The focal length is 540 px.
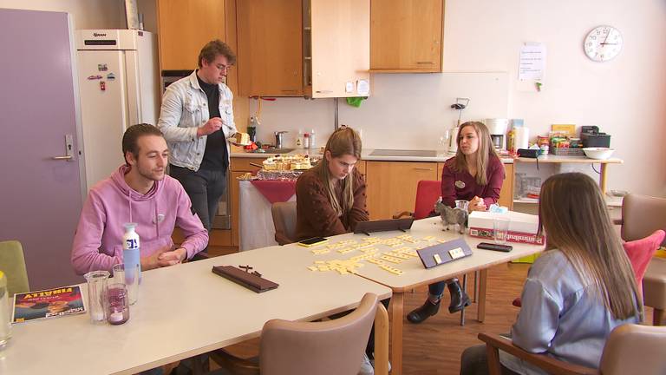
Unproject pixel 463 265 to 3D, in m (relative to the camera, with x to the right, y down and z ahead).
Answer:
(0.52, 0.31, 2.14)

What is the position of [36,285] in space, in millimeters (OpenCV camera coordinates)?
(-2054, 677, 3721)

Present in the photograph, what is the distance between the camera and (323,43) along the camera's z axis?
4500mm

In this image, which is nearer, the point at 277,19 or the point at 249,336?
the point at 249,336

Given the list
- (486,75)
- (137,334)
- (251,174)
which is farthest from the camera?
(486,75)

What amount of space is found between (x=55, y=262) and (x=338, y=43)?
2.80 meters

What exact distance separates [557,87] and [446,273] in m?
3.41

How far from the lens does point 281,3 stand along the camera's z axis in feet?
16.0

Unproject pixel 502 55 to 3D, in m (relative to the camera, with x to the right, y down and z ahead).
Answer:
(1.53, -1.20, 4.85)

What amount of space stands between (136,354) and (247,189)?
2576 mm

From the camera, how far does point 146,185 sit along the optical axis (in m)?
2.23

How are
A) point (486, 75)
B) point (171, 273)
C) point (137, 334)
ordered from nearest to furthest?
point (137, 334) < point (171, 273) < point (486, 75)

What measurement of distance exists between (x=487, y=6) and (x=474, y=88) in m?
0.72

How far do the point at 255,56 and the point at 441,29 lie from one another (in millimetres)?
1712

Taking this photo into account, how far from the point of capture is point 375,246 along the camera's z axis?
237 cm

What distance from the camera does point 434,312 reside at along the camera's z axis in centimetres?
333

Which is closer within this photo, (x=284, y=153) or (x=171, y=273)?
(x=171, y=273)

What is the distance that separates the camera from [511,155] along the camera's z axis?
4.54 metres

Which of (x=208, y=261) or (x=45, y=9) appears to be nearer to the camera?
(x=208, y=261)

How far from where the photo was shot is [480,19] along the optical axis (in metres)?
4.83

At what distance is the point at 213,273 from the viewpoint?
1.98m

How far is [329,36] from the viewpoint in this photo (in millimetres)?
4543

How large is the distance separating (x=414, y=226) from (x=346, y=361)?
1376 millimetres
